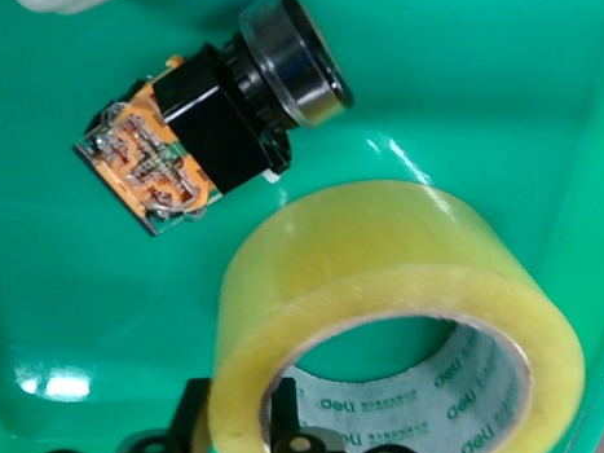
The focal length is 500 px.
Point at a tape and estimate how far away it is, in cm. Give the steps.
Position in the image: (360, 254)
Opposite edges: (217, 339), (575, 336)
Size in the image = √((575 - 217)² + (339 - 336)²) = 358 px
Actual size ≈ 9.8 cm
Depth = focal length · actual size / size in the image = 500 · 9.8 / 358 = 13.7 cm
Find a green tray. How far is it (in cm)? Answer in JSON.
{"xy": [506, 34], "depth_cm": 14.1}
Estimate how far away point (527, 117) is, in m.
0.15
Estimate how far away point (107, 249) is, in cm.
17.0
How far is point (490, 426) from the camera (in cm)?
15.9
